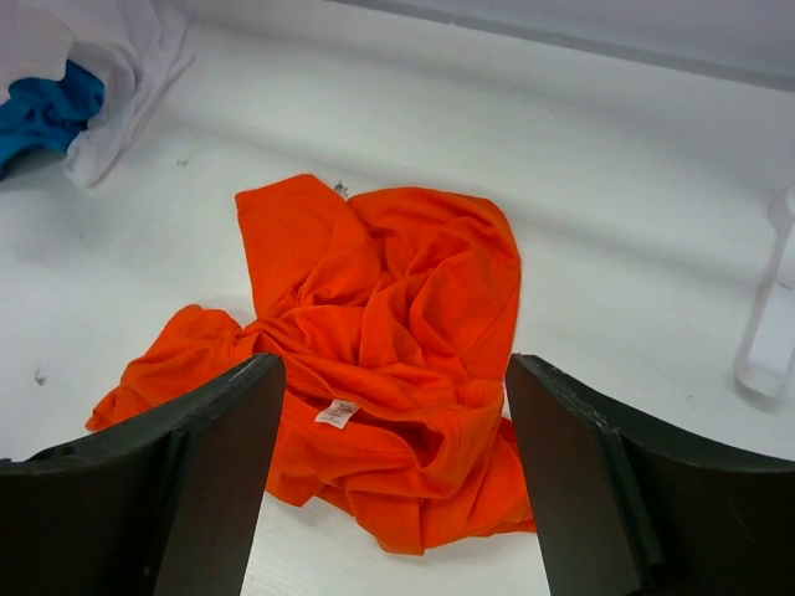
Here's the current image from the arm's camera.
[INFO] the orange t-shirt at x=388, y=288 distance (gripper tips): 10 inches.
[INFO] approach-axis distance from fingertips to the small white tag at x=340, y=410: 4 inches.
